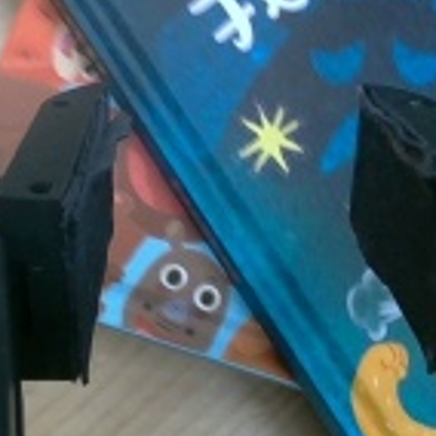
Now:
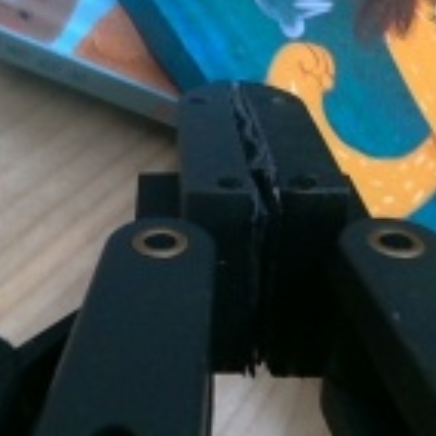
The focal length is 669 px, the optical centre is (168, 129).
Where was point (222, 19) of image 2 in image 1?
[325, 334]
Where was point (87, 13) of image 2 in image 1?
[231, 325]
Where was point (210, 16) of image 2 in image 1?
[316, 333]
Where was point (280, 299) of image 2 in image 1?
moved
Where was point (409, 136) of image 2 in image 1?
out of view
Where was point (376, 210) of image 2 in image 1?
out of view
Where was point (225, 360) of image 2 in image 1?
on the gripper
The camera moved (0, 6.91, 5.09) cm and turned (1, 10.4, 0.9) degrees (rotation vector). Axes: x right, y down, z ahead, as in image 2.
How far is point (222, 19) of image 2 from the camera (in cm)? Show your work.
Same point in image 1: (325, 334)
Lens distortion: small
With the camera's turn undone = (325, 334) rotated by (-1, -10.4, -0.9) degrees = (204, 340)
Parallax in y = 340 - 19 = 321 px
Pixels from centre = 340 - 129 = 211 px
Depth = (focal length * move down - pixels from centre * move ahead) / parallax = (669 * 6.91 - 211 * 5.09) / 321 = (4622.79 - 1073.99) / 321 = 3548.8 / 321 = 11.1 cm
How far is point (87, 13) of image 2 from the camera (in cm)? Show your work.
Same point in image 1: (231, 325)
Lens distortion: small
With the camera's turn undone = (231, 325) rotated by (-1, -10.4, -0.9) degrees = (112, 338)
Parallax in y = 338 - 13 = 325 px
Pixels from centre = 338 - 129 = 209 px
Depth = (focal length * move down - pixels from centre * move ahead) / parallax = (669 * 6.91 - 209 * 5.09) / 325 = (4622.79 - 1063.81) / 325 = 3558.98 / 325 = 11.0 cm
